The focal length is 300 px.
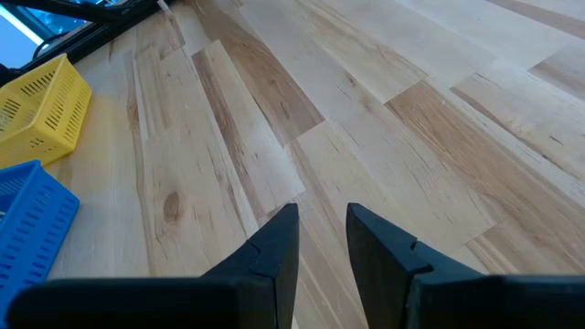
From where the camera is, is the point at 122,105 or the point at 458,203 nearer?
the point at 458,203

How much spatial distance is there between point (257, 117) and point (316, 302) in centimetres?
17.3

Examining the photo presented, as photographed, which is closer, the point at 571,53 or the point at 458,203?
the point at 458,203

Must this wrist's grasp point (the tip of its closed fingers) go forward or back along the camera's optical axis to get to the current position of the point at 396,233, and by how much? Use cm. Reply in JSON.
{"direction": "back", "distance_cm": 2.9}

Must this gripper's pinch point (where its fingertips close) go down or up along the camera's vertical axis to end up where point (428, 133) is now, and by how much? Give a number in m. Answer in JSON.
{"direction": "up", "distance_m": 0.041}

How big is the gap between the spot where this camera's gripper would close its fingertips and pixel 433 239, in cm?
9.7

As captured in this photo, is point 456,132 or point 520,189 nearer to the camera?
point 520,189

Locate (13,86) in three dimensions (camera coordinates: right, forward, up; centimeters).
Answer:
(-39.4, 41.0, 10.9)

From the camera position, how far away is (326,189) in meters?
0.215

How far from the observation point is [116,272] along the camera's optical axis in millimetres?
242

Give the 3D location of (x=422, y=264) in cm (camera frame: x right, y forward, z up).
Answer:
(2.7, 6.3, -2.1)

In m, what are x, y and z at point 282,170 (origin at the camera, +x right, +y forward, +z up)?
(-0.012, 0.238, -0.004)

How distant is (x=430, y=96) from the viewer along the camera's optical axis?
22.7cm

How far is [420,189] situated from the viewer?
19.1cm

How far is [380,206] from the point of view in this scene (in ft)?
0.639

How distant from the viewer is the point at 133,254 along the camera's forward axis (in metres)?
0.245

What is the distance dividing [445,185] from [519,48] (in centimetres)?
12.9

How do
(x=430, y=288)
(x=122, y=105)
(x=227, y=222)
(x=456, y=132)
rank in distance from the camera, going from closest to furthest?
(x=430, y=288) < (x=456, y=132) < (x=227, y=222) < (x=122, y=105)

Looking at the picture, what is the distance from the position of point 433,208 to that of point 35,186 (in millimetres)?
325

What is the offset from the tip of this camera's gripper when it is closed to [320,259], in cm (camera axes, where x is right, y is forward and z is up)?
(0.4, 8.1, -4.1)

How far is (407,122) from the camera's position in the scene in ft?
0.727

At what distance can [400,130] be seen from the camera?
220 millimetres

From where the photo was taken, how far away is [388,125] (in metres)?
0.226

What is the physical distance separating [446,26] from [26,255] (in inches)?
16.07

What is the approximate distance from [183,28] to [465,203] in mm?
454

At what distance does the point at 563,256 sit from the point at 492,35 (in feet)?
0.581

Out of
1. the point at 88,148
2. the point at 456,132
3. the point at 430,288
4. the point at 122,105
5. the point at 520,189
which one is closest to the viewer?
the point at 430,288
